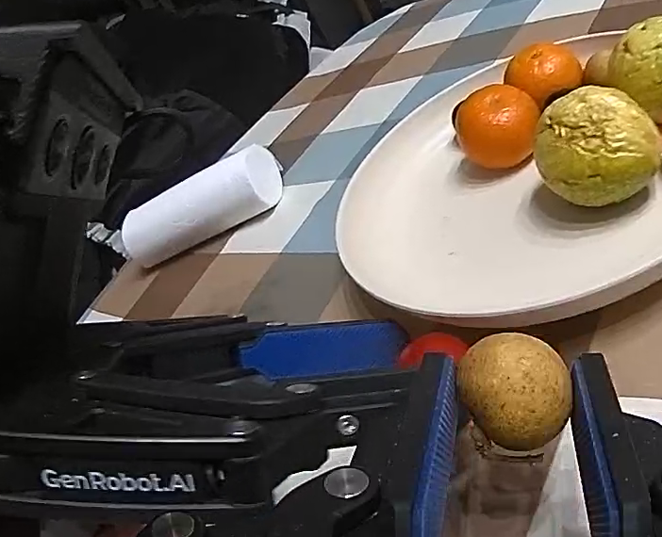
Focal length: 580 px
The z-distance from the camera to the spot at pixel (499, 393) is 114 mm.
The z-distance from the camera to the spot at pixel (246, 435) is 117 mm.
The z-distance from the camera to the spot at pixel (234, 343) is 210 mm.
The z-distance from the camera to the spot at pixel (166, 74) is 799 mm.
